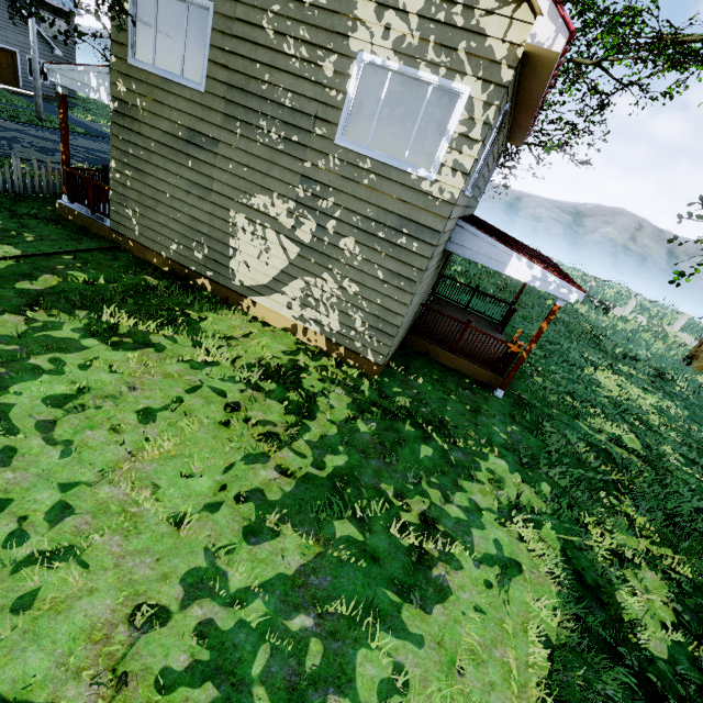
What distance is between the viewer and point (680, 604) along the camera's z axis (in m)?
5.34

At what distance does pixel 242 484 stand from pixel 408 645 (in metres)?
2.59

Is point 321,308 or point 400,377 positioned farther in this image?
point 400,377

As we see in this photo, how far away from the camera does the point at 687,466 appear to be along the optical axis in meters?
9.45

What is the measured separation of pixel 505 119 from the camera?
7172mm

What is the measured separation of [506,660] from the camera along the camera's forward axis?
152 inches

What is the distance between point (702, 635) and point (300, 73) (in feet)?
35.7

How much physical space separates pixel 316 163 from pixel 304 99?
1066mm

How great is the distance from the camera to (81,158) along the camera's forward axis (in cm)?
1638

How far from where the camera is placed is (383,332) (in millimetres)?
7512

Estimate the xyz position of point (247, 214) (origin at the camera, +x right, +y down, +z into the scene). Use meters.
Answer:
(-2.27, -2.98, 7.67)

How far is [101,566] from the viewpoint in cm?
338

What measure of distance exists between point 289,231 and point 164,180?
134 inches

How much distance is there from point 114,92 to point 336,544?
1016 cm

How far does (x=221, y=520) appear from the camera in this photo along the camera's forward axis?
4.13 m

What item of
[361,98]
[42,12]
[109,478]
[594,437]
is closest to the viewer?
[109,478]

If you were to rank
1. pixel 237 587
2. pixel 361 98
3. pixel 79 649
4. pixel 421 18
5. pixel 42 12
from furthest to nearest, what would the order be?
pixel 42 12
pixel 361 98
pixel 421 18
pixel 237 587
pixel 79 649

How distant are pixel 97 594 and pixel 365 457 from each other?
3.65 metres

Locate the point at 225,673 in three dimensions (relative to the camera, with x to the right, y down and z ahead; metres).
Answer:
(-1.08, 2.78, 3.03)

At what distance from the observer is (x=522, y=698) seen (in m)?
3.61

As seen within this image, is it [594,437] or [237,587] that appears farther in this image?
[594,437]

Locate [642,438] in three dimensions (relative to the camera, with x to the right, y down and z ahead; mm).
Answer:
(8259, 2482, 9992)

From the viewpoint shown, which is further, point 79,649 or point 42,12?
point 42,12
